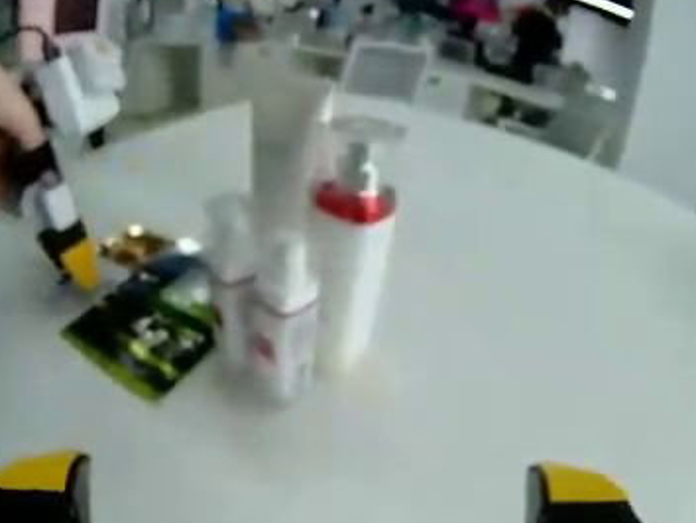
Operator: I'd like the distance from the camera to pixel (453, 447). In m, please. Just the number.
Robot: 0.239
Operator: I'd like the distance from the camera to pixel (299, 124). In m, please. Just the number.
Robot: 0.214
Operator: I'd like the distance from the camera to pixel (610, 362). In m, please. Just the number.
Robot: 0.321
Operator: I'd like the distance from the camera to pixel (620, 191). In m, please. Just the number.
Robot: 0.796
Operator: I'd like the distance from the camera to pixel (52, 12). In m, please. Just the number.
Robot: 0.564
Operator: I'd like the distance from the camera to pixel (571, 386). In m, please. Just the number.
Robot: 0.293
